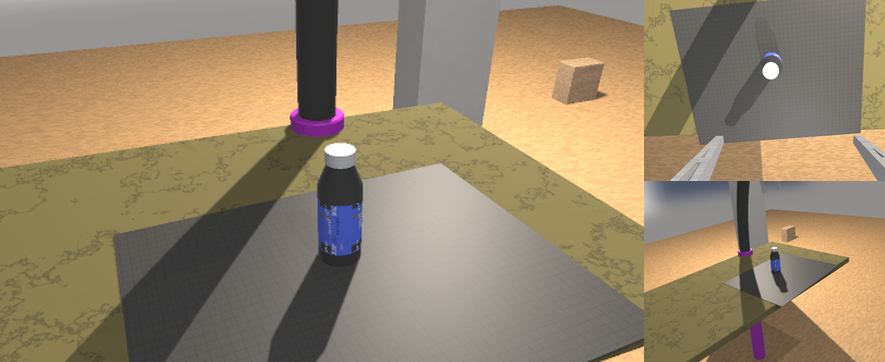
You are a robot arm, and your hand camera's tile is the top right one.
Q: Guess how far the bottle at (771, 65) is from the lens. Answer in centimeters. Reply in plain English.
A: Measured from the camera, the bottle at (771, 65) is 36.1 cm away.
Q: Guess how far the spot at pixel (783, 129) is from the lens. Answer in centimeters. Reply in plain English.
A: Measured from the camera, the spot at pixel (783, 129) is 53.4 cm away.
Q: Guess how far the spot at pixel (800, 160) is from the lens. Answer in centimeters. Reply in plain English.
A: Measured from the camera, the spot at pixel (800, 160) is 150.5 cm away.
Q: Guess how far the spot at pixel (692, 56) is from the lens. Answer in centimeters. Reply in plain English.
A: Measured from the camera, the spot at pixel (692, 56) is 48.9 cm away.
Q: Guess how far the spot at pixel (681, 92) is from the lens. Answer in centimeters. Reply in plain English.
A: Measured from the camera, the spot at pixel (681, 92) is 52.0 cm away.
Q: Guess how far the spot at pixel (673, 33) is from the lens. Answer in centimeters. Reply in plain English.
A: Measured from the camera, the spot at pixel (673, 33) is 47.8 cm away.
